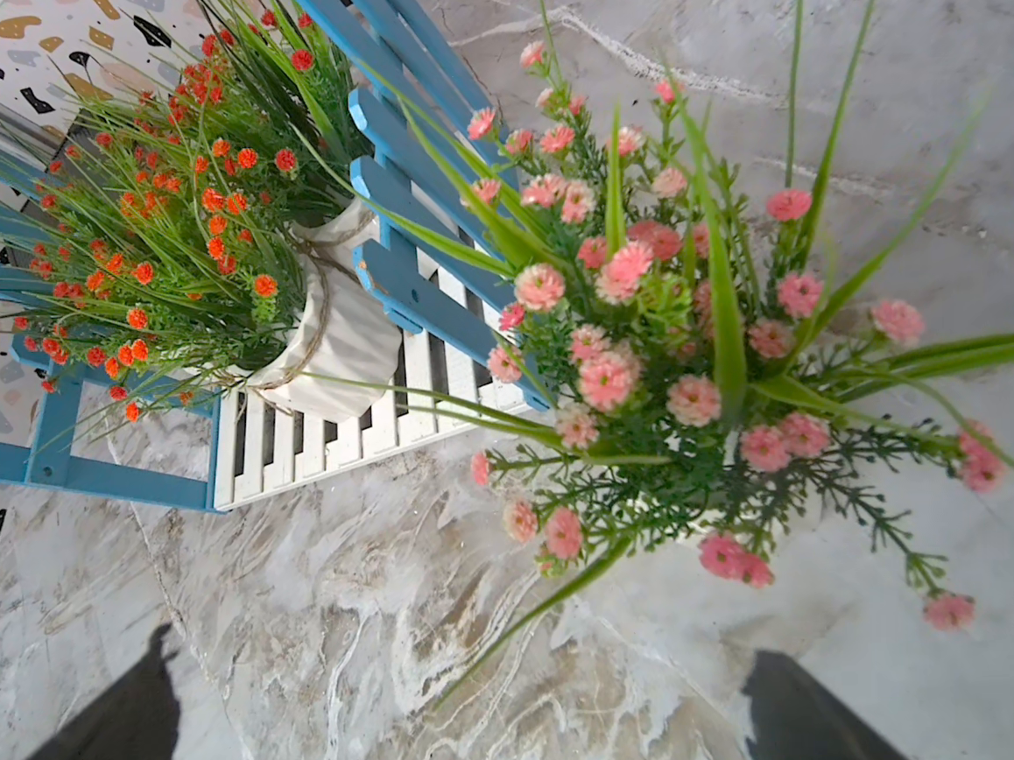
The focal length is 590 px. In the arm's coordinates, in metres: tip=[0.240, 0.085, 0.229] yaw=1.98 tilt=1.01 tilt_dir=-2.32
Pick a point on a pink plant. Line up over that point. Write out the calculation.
Pink plant: at (696, 401)
Spot straight below the gripper: (733, 659)
Gap right in the image ≈ 0.034 m (measured in the arm's xy plane; from this camera angle, the point appears left of the landing spot)
Gap up in the image ≈ 0.052 m
Image right, in the arm's axes = (cos(yaw), sin(yaw)) = (cos(1.98), sin(1.98)) = (-0.398, 0.917)
Image up, in the arm's axes = (-sin(yaw), cos(yaw)) = (-0.917, -0.398)
Move = gap right · image right + gap up · image up = 0.034 · (-0.398, 0.917) + 0.052 · (-0.917, -0.398) = (-0.061, 0.010) m
Goal = tip + move = (0.240, 0.085) + (-0.061, 0.010) = (0.179, 0.095) m
Length of the move = √((-0.061)² + 0.010²) = 0.062 m
Lined up before the move (within 0.02 m)? 0.062 ≥ 0.02, so no
